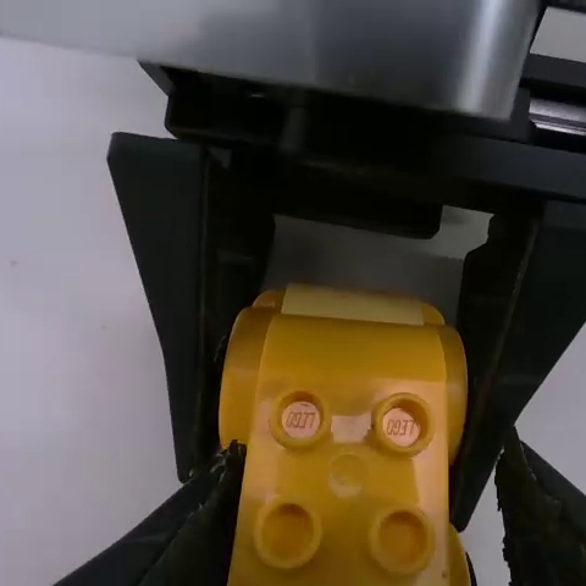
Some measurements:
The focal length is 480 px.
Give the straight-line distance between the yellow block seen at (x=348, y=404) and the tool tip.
1.9 cm
